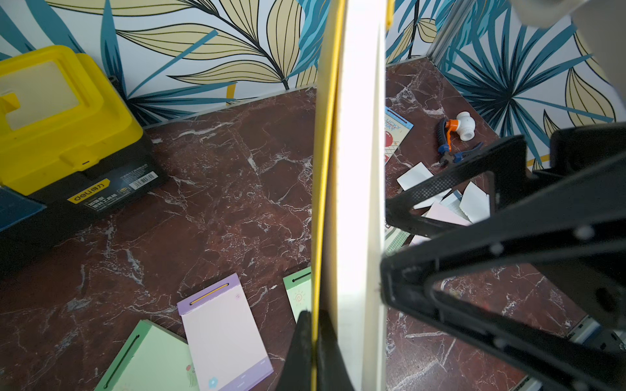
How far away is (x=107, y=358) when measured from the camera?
31.5cm

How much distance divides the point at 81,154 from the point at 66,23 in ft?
0.684

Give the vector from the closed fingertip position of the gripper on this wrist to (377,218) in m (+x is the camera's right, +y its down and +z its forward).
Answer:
(0.020, -0.044, -0.028)

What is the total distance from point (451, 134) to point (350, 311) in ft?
2.128

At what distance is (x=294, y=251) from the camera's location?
1.341ft

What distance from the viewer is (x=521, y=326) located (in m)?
0.064

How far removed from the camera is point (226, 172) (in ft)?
1.505

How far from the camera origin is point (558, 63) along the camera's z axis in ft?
1.671

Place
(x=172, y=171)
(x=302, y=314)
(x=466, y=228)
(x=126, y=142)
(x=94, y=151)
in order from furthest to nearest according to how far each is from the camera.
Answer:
1. (x=172, y=171)
2. (x=126, y=142)
3. (x=94, y=151)
4. (x=302, y=314)
5. (x=466, y=228)

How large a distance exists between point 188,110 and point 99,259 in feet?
1.093

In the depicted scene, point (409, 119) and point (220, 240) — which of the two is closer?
point (220, 240)

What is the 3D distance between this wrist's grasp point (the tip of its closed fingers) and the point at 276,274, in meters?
0.311

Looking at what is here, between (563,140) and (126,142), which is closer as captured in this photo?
(563,140)

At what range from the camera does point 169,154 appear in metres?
0.459

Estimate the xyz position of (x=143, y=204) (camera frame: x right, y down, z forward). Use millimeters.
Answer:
(-317, 17, 411)

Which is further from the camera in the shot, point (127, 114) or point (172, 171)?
point (172, 171)

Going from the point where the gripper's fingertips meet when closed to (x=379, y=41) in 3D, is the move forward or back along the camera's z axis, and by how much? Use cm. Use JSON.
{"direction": "back", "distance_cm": 3.3}

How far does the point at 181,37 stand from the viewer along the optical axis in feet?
1.319

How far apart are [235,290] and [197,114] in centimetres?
39.6

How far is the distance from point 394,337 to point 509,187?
0.343m

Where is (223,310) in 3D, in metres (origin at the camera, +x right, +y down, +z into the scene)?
(-0.138, 0.167, 0.338)

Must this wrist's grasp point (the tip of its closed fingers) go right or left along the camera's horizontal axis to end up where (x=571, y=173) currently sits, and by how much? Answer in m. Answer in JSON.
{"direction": "right", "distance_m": 0.132}

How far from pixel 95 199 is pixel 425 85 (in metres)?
0.817

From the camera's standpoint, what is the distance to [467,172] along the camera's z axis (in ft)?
0.405

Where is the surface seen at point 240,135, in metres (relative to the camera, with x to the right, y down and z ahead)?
(-0.165, -0.126, 0.501)

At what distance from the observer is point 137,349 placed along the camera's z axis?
31.0 centimetres

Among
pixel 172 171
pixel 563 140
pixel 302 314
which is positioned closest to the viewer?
pixel 302 314
